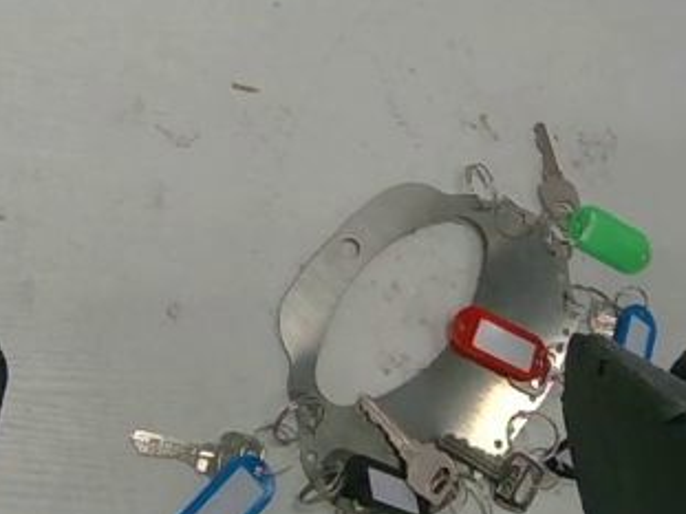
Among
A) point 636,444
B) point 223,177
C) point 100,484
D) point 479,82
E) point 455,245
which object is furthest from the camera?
point 479,82

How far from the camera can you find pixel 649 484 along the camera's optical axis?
0.11 meters

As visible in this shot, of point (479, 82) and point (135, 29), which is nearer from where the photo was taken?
point (135, 29)

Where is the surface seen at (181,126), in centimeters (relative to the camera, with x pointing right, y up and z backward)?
(-7.0, 5.6, -40.9)

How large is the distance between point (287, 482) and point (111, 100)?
0.17 meters

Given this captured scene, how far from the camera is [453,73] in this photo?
482 millimetres

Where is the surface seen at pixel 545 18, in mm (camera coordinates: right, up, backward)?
(110, 130, -522)

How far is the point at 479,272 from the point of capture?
45.1cm

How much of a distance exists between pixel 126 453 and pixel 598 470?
25.8 cm

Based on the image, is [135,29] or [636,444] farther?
[135,29]

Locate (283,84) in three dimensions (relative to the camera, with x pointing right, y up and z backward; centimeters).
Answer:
(-2.8, 7.9, -43.8)

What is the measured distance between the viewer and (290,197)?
0.42 m

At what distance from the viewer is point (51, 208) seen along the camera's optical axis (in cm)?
37.5

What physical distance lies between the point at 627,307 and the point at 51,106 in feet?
0.95

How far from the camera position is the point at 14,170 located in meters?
0.37

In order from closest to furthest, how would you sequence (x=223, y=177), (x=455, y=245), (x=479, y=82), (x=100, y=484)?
(x=100, y=484) < (x=223, y=177) < (x=455, y=245) < (x=479, y=82)

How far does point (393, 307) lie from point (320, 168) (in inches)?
2.78

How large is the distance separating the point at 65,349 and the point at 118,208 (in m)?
0.06

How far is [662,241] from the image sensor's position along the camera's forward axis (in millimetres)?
507

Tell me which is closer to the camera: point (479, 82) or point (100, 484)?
point (100, 484)

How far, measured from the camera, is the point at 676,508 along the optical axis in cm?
10.4

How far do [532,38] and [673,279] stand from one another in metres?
0.15

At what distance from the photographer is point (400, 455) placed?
1.320ft
